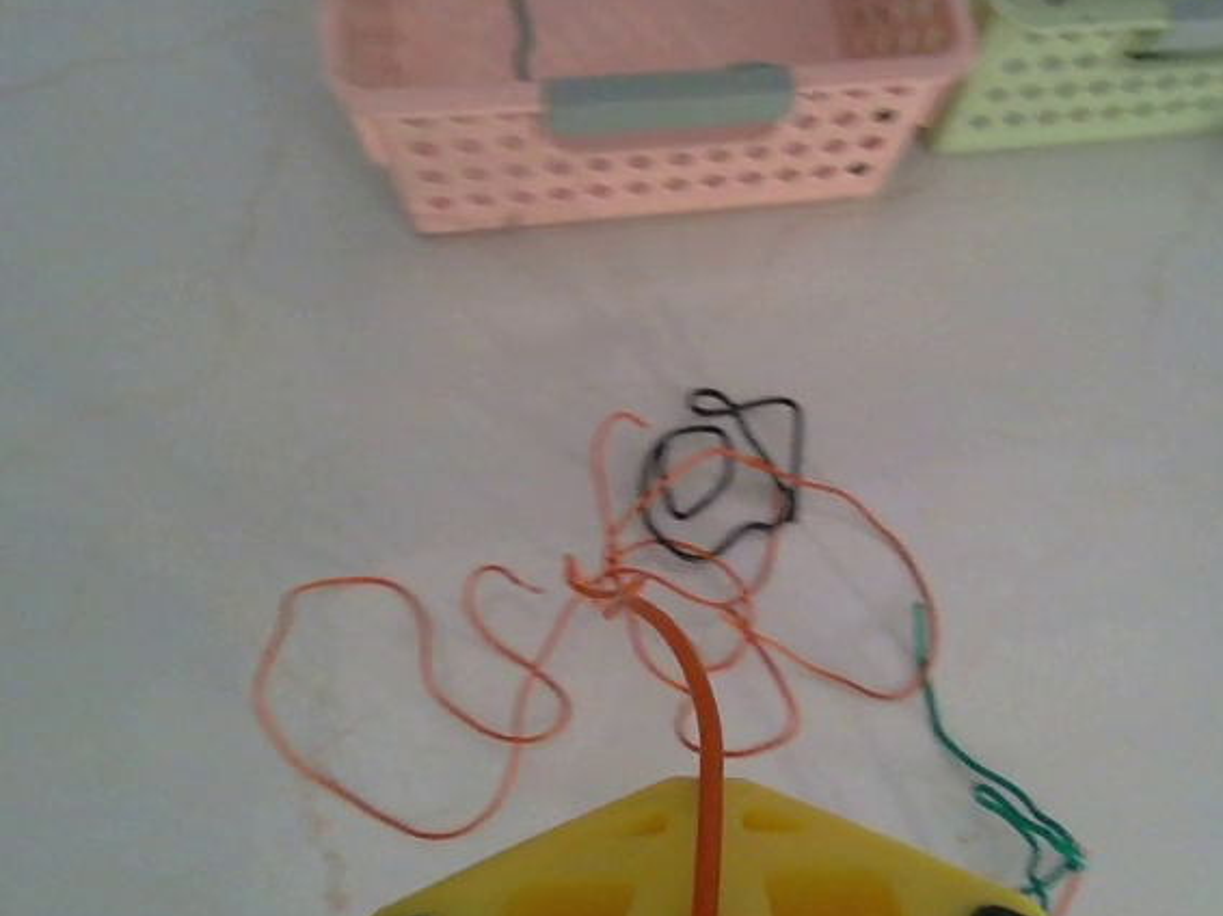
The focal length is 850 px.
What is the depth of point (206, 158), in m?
0.336
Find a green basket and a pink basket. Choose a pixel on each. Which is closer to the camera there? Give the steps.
Green basket: pixel (1077, 63), depth ~ 31.0 cm
Pink basket: pixel (664, 98), depth ~ 26.1 cm
Compare the depths: 26.1 < 31.0
Closer to the camera: pink basket
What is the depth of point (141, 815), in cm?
26.7
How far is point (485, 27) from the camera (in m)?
0.361
